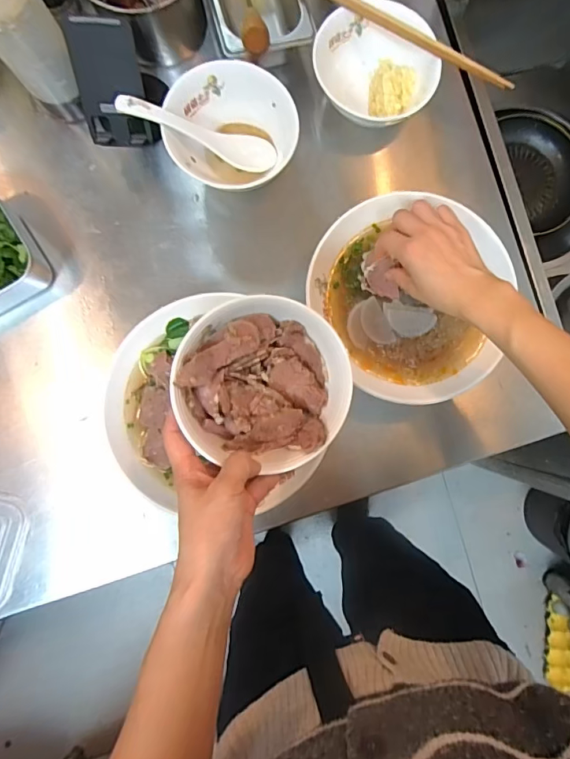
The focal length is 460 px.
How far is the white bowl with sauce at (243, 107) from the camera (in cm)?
53.1
